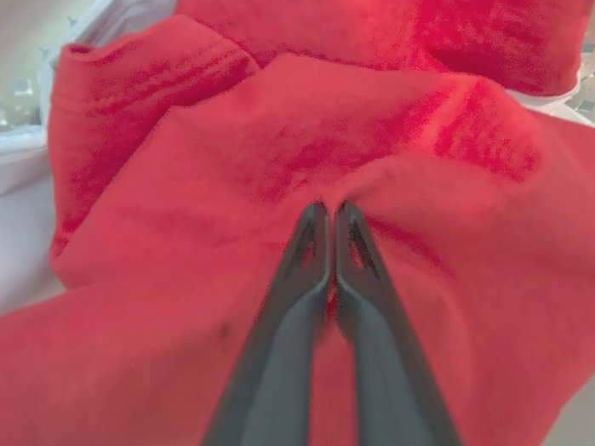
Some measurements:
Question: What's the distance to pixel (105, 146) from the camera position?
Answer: I'd say 13.0 cm.

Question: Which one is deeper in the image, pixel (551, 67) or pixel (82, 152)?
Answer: Pixel (551, 67) lies farther out.

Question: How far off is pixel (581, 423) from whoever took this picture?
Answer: About 15.1 cm.

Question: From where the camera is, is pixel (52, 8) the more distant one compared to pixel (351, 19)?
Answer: no

